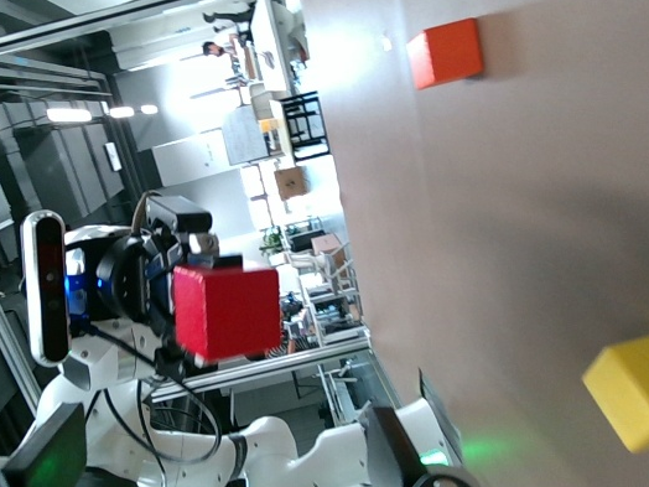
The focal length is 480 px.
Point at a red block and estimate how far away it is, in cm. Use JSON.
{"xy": [224, 311], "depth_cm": 25.1}
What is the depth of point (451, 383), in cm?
78.2
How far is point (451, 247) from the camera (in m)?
0.635
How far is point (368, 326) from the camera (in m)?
1.511
